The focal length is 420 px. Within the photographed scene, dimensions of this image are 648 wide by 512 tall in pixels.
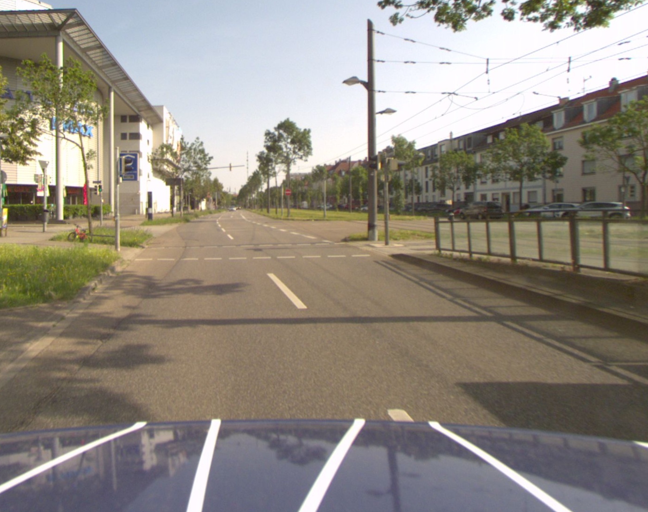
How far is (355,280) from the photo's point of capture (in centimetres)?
946

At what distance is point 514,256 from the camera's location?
29.2ft

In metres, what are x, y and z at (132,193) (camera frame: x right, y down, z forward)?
(-30.69, -9.68, 62.31)

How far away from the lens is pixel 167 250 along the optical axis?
15.4m

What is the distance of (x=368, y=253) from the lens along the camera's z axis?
14.2m

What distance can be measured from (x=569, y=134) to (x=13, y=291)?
59.3 m

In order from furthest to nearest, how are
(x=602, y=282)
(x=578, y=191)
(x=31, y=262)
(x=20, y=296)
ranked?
(x=578, y=191) → (x=31, y=262) → (x=602, y=282) → (x=20, y=296)

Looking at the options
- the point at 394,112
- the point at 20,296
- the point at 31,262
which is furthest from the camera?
the point at 394,112

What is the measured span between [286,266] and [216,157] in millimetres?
31540

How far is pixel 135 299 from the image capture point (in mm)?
7121

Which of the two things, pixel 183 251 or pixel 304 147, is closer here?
pixel 183 251

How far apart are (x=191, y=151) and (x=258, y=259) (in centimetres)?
3444

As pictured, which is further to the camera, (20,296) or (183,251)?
(183,251)

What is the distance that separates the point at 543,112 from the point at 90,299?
68831 mm

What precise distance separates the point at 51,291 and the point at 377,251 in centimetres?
1029

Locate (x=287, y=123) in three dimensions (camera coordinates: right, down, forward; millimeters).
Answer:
(-3796, -13007, 41140)

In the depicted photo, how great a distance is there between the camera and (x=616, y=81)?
53.7 metres

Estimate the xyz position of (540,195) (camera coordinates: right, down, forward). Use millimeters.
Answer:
(25040, -7755, 59760)

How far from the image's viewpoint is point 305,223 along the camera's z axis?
3353 centimetres

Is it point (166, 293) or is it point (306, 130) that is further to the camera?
point (306, 130)

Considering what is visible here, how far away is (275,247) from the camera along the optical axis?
645 inches

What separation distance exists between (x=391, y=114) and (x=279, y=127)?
26852mm

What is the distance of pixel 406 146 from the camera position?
44393 millimetres
